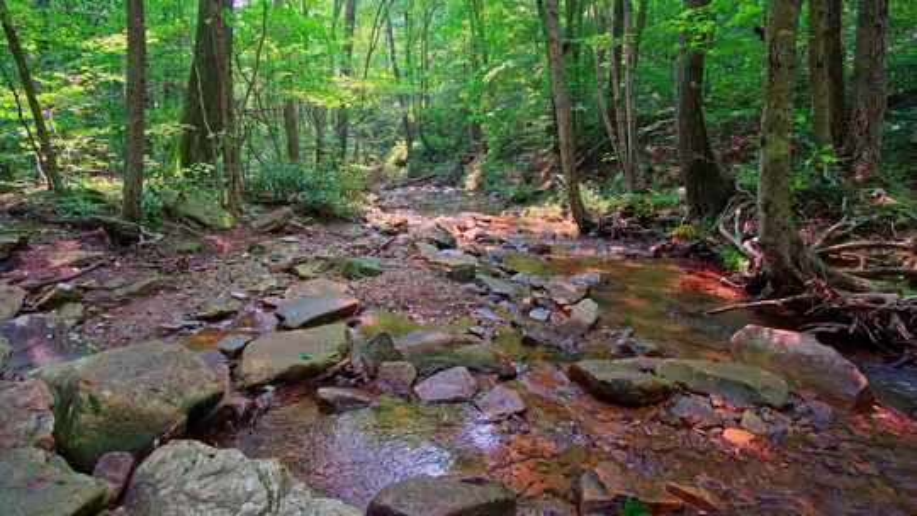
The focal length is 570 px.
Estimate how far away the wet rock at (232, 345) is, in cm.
524.8
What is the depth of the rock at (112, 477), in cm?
302.1
